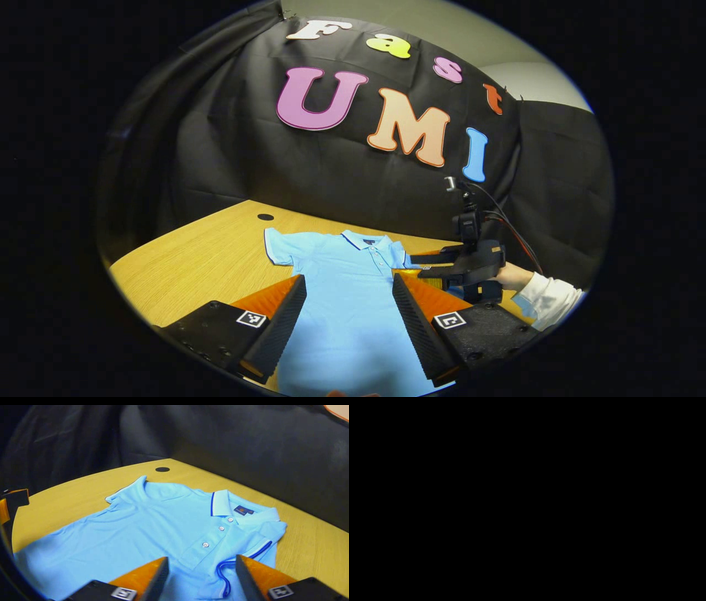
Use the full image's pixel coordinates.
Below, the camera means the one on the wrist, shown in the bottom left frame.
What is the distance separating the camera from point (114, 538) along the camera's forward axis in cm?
20.6

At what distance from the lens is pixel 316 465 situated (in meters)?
0.190

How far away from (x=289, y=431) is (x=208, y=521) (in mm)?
333

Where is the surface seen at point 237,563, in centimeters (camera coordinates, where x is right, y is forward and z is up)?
(6.6, 12.7, -7.9)

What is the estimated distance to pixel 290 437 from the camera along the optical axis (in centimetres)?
21.4

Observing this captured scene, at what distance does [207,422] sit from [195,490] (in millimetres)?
271

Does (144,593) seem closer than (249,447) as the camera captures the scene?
Yes

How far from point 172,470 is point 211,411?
27.8 centimetres

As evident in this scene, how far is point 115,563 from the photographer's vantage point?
168 mm

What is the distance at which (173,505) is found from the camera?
11.67 inches

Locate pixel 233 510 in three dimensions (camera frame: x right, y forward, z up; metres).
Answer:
(0.129, 0.285, -0.020)

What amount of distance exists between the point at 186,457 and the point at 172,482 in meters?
0.214

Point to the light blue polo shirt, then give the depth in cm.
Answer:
[153, 529], 22.6 cm

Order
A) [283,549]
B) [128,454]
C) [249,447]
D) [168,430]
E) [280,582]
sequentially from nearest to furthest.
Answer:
[280,582] → [283,549] → [249,447] → [168,430] → [128,454]

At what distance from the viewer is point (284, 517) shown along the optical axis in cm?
25.0

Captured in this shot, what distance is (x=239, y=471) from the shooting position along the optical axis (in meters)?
0.386

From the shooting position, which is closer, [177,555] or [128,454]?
[177,555]

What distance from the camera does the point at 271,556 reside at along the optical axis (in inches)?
5.86
